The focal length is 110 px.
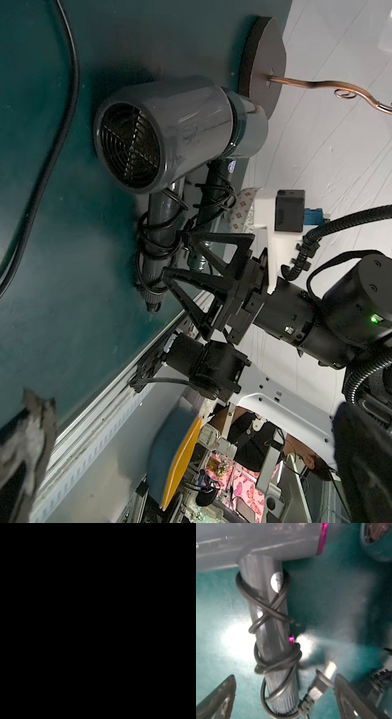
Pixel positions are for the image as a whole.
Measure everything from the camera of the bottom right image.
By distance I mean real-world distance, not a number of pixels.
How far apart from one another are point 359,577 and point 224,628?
0.557 feet

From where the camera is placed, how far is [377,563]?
0.11 meters

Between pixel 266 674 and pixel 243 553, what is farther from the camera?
pixel 266 674

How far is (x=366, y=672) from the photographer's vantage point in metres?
0.14

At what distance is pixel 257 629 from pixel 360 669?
0.13m

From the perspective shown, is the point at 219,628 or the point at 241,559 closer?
the point at 241,559

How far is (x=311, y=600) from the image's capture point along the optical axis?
0.413 feet

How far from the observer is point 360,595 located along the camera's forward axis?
0.12 m

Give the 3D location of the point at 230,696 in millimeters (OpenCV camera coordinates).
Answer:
(-50, 55, 83)

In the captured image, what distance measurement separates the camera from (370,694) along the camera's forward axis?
0.13 metres

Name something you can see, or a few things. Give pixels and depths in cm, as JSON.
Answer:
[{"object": "grey hair dryer", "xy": [224, 545], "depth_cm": 6.5}]

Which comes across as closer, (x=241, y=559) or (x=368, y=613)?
(x=241, y=559)

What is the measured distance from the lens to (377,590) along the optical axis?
0.395 feet

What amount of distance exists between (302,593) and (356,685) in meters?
0.13

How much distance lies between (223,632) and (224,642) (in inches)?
0.58

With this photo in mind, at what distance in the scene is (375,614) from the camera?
0.13m

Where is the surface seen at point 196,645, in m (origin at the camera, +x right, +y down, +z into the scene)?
(-0.146, 0.034, 0.152)

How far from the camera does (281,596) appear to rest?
84 mm
